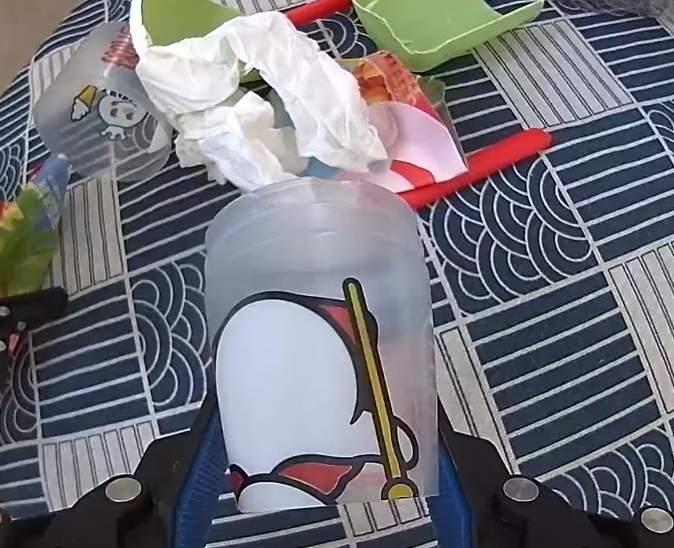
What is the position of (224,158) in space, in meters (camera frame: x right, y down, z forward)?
(-0.046, -0.048, 0.192)

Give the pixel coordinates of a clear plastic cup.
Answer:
(317,338)

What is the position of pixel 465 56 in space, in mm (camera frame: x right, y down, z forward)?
(74, -123, 248)

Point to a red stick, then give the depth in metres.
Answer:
(481, 165), 0.213 metres

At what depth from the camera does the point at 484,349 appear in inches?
7.72

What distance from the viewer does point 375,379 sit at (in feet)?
0.291

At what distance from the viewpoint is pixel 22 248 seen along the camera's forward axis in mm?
219

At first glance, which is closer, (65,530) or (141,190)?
(65,530)

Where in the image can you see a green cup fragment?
[434, 9]

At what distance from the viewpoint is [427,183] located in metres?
0.204

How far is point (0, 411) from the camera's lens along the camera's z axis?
219mm

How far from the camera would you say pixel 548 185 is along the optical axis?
0.215 m

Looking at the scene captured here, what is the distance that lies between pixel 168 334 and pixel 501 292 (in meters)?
0.155

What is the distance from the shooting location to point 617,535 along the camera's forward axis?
67mm

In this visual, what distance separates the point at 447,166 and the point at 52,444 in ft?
0.779

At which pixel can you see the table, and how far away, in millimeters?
(669,306), 186 millimeters

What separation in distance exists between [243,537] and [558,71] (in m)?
0.286

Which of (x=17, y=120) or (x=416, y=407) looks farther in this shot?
(x=17, y=120)

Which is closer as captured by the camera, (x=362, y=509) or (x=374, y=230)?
(x=374, y=230)

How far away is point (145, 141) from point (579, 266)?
244mm

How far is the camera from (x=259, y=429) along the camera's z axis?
0.292 feet
